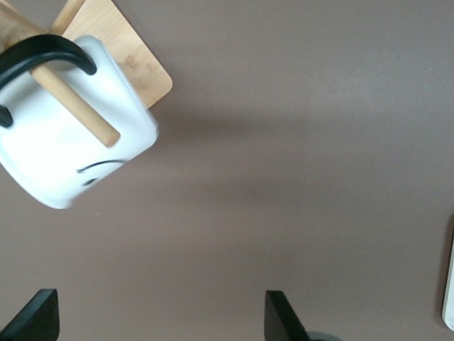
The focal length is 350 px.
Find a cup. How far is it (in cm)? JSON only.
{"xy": [46, 149], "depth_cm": 20.5}
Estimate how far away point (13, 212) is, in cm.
51.2
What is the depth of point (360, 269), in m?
0.569
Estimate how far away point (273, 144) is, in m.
0.519
